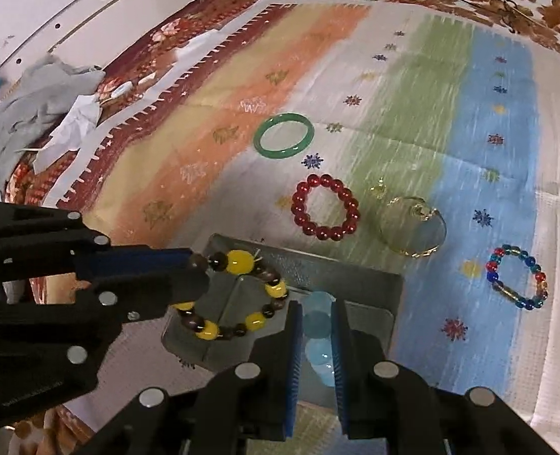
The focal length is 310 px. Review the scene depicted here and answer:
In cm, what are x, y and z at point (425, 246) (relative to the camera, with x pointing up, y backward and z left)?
(-1.7, -26.0, -13.1)

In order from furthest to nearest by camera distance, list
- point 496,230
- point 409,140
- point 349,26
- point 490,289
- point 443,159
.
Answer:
point 349,26, point 409,140, point 443,159, point 496,230, point 490,289

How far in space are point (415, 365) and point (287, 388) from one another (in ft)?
0.578

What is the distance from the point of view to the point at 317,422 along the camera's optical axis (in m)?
0.195

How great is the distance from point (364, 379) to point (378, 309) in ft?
0.529

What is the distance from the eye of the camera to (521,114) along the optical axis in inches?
12.03

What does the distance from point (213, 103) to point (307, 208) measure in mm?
259

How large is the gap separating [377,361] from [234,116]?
1.308 feet

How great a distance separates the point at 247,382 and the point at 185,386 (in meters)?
0.197

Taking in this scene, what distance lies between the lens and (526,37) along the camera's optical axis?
0.405m

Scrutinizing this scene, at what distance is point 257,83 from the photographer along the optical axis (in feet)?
1.478

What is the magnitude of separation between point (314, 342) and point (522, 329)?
0.682 feet

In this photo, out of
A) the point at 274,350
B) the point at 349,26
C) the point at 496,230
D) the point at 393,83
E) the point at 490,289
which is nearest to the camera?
the point at 274,350

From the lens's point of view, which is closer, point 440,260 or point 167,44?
point 440,260

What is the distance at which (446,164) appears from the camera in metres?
0.296

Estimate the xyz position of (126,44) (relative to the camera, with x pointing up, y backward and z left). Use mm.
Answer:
(554, -745, 486)

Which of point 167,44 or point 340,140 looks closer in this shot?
point 340,140

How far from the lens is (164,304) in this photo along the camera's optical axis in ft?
0.400

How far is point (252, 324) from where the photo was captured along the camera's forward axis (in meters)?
0.207

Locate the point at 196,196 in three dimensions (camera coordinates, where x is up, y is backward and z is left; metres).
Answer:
(0.036, -0.348, 0.097)

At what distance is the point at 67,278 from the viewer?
1.059 ft

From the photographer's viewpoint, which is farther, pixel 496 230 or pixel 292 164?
pixel 292 164

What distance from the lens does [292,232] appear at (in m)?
0.300
